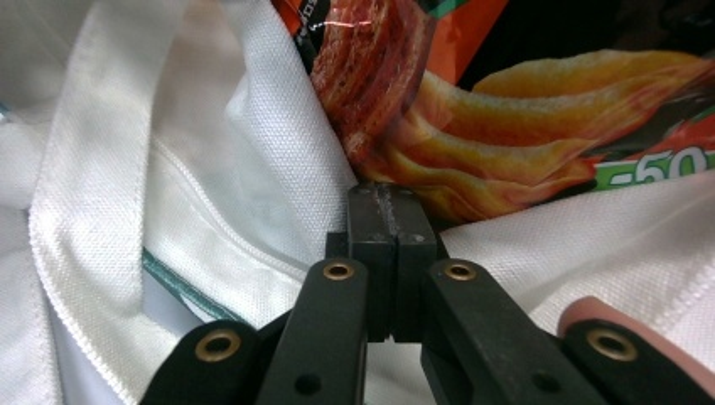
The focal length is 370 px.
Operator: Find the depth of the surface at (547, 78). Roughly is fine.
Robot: 10 cm.
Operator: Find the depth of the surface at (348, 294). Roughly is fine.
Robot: 7 cm.
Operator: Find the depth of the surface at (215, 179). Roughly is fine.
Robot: 13 cm.
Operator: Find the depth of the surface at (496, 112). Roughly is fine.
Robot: 11 cm.
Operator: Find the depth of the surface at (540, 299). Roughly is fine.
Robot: 10 cm.
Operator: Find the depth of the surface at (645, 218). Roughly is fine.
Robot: 9 cm.
